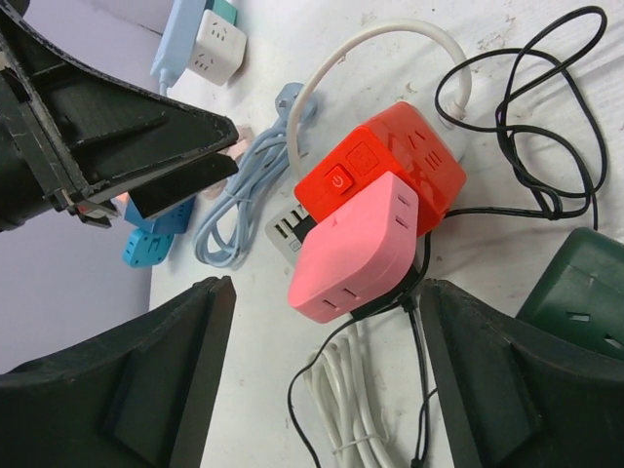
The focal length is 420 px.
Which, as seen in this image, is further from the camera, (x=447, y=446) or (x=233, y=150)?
(x=233, y=150)

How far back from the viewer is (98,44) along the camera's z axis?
72.1 centimetres

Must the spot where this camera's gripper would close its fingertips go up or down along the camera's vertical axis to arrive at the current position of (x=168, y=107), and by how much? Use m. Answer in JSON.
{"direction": "up", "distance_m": 0.083}

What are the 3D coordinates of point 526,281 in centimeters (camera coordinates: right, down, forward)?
(11.4, 2.5, 22.0)

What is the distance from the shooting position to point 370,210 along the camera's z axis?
0.180 m

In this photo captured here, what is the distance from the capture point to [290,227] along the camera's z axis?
1.047 ft

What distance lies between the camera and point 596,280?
0.145 metres

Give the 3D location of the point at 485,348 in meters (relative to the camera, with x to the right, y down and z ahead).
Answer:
(0.037, 0.024, 0.088)

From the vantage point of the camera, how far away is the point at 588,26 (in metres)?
0.213

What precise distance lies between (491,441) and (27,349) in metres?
0.656

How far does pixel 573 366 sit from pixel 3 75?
0.899 feet

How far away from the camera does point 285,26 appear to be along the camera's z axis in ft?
1.537

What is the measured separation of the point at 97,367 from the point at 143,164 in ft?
0.530

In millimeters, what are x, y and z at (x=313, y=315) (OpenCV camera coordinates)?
(1, 36, 188)

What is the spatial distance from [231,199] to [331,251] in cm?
26.1

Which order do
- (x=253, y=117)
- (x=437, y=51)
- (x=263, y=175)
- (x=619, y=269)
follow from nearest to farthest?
(x=619, y=269), (x=437, y=51), (x=263, y=175), (x=253, y=117)

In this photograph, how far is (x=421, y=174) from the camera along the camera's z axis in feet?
0.645

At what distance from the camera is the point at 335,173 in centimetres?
20.9

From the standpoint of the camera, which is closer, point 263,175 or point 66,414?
point 66,414

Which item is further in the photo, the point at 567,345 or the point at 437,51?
the point at 437,51

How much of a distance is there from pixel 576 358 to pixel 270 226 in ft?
0.906

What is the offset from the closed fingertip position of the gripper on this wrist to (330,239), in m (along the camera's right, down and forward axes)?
(0.003, -0.016, 0.044)

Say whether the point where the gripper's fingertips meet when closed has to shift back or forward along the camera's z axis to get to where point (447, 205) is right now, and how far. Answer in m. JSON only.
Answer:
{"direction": "forward", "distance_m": 0.048}

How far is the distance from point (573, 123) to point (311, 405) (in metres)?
0.270

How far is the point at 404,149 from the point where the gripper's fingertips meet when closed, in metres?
0.086

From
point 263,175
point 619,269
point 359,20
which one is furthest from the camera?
point 263,175

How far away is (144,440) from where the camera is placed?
0.275 feet
